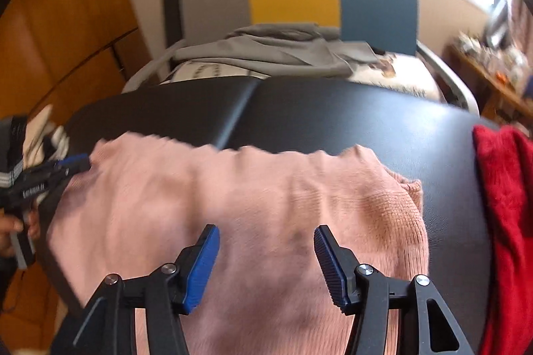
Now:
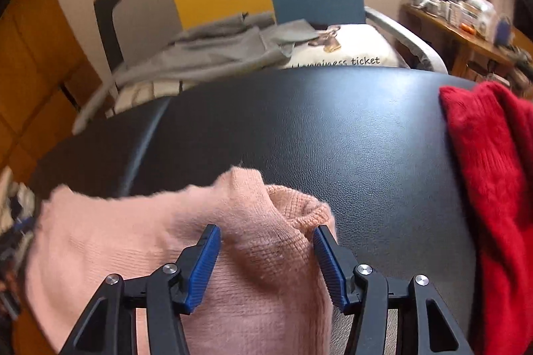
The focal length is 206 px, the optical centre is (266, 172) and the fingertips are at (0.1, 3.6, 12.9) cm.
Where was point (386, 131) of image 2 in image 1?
[428, 148]
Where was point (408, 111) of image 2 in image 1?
[447, 137]
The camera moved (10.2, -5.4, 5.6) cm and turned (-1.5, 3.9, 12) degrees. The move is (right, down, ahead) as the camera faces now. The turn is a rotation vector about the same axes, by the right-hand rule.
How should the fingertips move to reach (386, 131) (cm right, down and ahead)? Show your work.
Match in image 1: (428, 148)
Lens distortion: too large to triangulate
Depth: about 21.5 cm
Right of the camera: about 14.6 cm
Down from the camera: about -5.0 cm
Offset = (right, down, depth) - fingertips = (14.6, -5.0, 21.5) - (0.1, 3.6, 12.9) = (14.5, -8.6, 8.6) cm
Between the fingers? no
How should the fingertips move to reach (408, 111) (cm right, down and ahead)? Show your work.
Match in image 1: (447, 137)
Lens distortion: too large to triangulate
Depth: about 22.5 cm
Right of the camera: about 19.7 cm
Down from the camera: about -8.5 cm
Offset = (right, down, depth) - fingertips = (19.7, -8.5, 22.5) - (0.1, 3.6, 12.9) = (19.6, -12.1, 9.6) cm
Between the fingers? no
